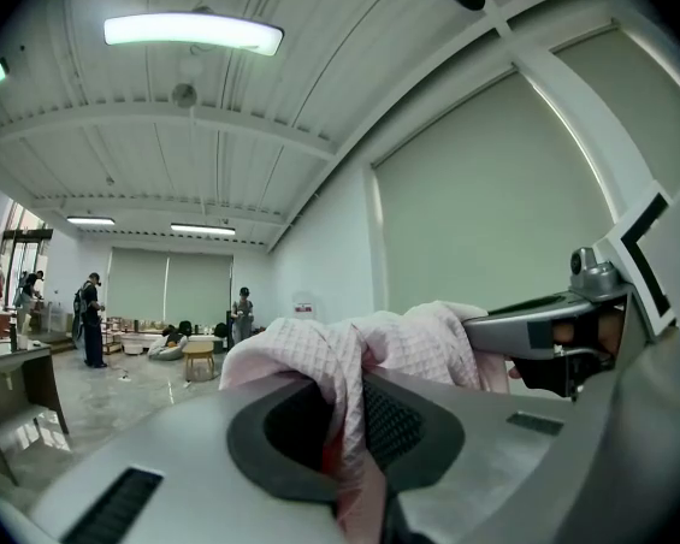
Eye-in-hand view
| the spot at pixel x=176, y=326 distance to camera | 345.8 cm |
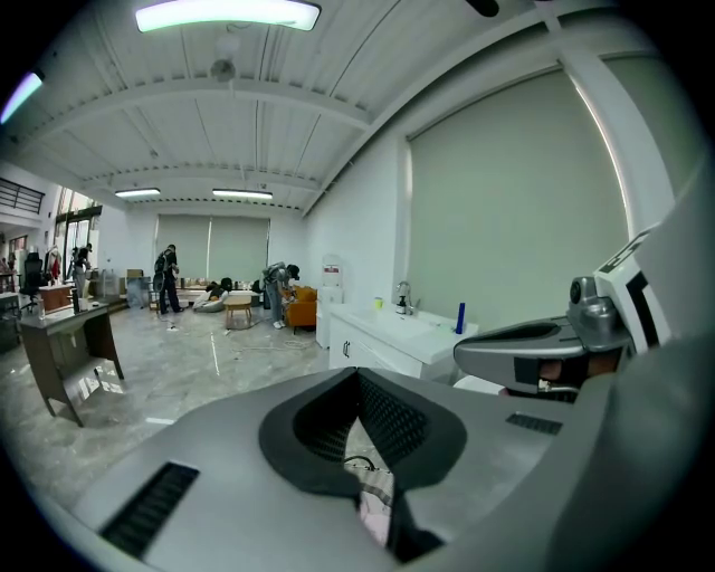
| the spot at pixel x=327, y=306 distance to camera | 229.1 cm |
